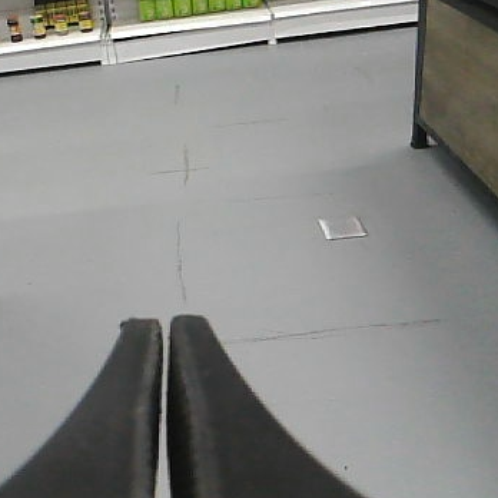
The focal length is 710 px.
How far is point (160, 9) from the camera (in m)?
4.004
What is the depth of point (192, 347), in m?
0.104
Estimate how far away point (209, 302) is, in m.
1.772
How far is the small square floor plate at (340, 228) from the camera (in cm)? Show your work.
Physical size ≈ 11.6 cm
Endpoints: (321, 230), (363, 226)
Size in the image = sqrt((363 - 321)^2 + (230 - 226)^2) = 42 px
Distance = focal length * physical size / size in the image = 710 * 11.6 / 42 = 196.1 cm
